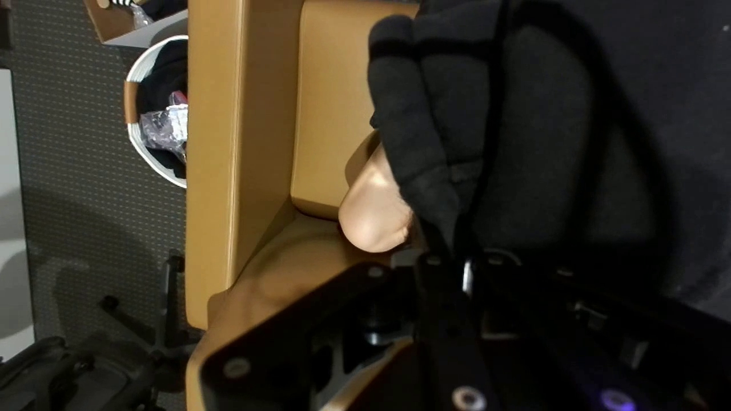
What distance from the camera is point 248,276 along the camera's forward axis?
829 millimetres

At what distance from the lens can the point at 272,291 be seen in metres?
0.796

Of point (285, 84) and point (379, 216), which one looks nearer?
point (379, 216)

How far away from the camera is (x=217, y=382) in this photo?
0.080 metres

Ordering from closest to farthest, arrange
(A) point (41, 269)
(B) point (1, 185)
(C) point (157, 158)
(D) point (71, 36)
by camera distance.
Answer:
(C) point (157, 158) → (D) point (71, 36) → (B) point (1, 185) → (A) point (41, 269)

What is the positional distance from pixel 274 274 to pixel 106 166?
3.689 ft

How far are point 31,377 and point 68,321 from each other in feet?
2.654

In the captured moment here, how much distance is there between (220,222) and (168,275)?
950mm

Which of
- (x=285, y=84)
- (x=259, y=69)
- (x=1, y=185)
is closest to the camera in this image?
(x=259, y=69)

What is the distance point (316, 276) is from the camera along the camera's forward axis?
0.834 m

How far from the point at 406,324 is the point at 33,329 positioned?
2328 millimetres

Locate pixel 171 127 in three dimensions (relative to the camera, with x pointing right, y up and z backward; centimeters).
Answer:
(-50.6, 20.3, -107.7)

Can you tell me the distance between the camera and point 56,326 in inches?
71.63

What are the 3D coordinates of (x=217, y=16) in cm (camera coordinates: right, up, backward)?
(-24.2, 30.5, -67.4)

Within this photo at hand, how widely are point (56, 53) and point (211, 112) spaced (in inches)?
46.61

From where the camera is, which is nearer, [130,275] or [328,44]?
[328,44]

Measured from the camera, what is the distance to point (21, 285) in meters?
1.751

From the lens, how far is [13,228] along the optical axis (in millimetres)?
1671

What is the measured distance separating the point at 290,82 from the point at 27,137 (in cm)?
133.4

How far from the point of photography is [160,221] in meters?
1.584

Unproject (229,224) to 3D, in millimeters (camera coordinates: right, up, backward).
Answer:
(-259, -34, -786)

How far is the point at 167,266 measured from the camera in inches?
62.13

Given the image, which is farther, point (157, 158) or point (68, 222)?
point (68, 222)
